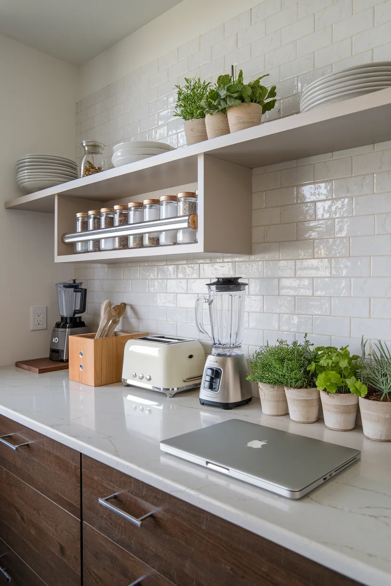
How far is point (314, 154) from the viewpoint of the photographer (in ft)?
5.09

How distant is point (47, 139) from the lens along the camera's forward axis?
8.58ft

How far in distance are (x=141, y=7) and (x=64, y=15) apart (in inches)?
15.7

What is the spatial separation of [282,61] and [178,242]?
31.0 inches

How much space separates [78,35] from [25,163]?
747mm

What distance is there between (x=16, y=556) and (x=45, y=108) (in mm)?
2279

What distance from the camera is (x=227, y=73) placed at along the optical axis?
186cm

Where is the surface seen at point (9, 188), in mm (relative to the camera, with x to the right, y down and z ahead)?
(-1034, -583, 2455)

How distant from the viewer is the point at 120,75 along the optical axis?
2.42 metres

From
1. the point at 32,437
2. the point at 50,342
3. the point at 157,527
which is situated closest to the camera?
the point at 157,527

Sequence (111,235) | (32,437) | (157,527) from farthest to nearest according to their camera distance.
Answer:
(111,235), (32,437), (157,527)

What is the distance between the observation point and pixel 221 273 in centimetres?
189

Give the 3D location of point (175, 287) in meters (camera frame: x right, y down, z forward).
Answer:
(-0.09, -0.03, 2.10)

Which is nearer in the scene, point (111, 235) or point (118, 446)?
point (118, 446)

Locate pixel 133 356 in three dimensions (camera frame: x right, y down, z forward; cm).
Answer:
(-26, 26, 184)

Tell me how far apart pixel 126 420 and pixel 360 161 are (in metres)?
1.14

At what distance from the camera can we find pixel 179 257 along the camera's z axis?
1.93 meters

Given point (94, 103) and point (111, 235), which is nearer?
point (111, 235)

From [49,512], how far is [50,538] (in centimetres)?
9

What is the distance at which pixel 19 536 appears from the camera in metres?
1.59

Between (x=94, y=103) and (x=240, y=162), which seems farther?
(x=94, y=103)

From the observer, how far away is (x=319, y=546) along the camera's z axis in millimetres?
763

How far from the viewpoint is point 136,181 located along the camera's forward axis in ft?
6.41
